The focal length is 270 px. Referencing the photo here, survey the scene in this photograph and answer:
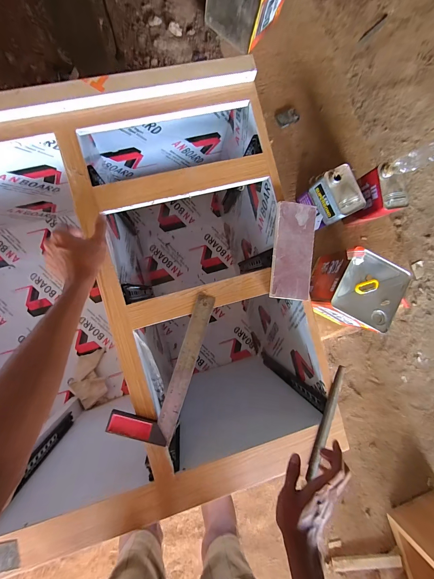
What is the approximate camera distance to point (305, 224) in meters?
0.551

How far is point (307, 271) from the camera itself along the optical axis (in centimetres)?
54.3

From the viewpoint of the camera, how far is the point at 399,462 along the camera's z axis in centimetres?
125.3

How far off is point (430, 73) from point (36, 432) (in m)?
2.180

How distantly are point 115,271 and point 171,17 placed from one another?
1.398m

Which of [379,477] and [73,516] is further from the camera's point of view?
[379,477]

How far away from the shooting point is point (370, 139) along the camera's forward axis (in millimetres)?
1308

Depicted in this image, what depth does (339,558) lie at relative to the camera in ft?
3.924

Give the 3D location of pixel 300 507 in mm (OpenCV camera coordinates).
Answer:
(127, 332, 404)

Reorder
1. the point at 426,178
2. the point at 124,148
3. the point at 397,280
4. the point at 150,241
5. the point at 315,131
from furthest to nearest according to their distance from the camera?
1. the point at 426,178
2. the point at 315,131
3. the point at 150,241
4. the point at 397,280
5. the point at 124,148

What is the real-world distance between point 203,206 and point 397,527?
1.651 metres

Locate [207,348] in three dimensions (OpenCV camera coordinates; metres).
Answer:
(-0.039, 0.252, 1.135)

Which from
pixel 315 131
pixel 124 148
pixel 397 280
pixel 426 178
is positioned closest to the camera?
pixel 124 148

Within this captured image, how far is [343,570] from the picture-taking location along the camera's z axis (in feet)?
3.902

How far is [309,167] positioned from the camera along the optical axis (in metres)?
1.231

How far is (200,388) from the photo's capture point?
3.779 feet

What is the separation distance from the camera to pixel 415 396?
4.207 feet

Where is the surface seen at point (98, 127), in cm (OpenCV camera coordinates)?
(-23.8, -32.5, 53.3)

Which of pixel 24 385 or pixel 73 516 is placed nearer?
pixel 24 385

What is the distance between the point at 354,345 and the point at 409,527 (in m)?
0.790

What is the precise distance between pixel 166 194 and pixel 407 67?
170.7 centimetres

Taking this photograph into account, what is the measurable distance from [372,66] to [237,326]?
4.926 ft
